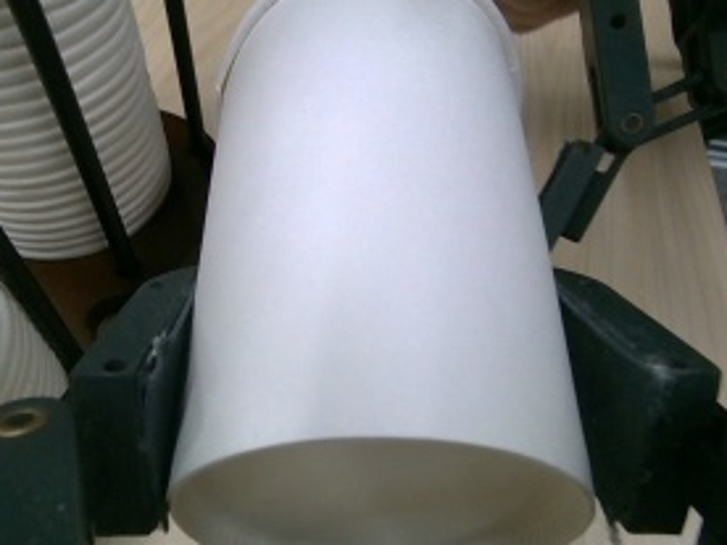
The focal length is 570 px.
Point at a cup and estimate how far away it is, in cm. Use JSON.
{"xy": [375, 259], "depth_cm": 6.5}
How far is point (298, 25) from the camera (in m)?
0.09
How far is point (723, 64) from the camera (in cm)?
12.2
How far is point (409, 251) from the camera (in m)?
0.07
